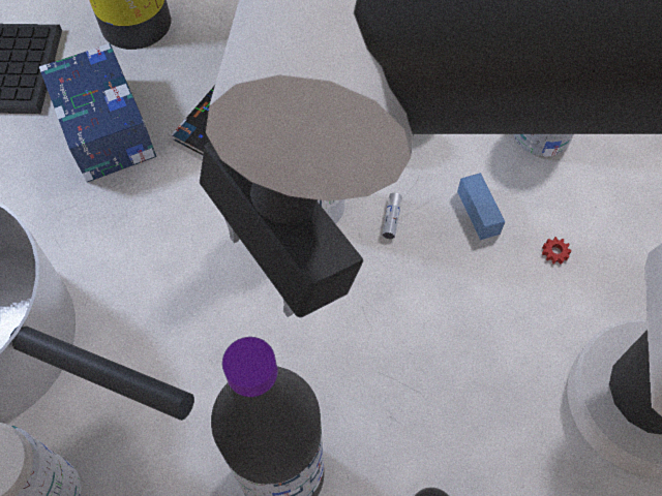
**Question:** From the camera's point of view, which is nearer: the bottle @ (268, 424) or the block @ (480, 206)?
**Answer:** bottle

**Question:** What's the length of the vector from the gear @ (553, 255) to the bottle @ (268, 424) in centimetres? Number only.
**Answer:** 42.1

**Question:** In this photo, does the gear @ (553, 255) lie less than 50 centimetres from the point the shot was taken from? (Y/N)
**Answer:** N

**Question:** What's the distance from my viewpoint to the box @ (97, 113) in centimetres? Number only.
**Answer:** 80.6

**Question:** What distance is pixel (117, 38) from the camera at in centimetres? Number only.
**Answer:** 91.8

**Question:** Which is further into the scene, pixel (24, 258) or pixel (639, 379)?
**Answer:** pixel (24, 258)

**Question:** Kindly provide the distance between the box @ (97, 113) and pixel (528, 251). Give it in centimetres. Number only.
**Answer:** 47.6

